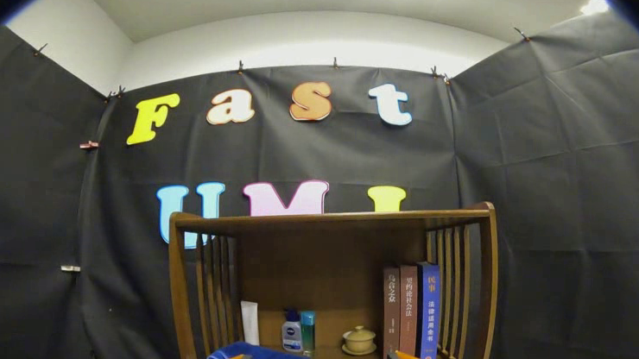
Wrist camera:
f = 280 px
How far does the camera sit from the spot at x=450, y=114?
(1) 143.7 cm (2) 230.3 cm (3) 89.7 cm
1
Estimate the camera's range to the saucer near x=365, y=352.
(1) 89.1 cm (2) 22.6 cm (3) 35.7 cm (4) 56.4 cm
4
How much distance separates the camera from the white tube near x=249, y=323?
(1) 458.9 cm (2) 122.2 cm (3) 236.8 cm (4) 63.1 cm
4
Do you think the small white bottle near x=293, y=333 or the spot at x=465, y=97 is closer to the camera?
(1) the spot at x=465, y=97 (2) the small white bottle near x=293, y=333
2
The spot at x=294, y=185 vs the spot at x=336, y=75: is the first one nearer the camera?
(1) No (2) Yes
2
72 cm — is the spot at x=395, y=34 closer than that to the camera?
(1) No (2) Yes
1
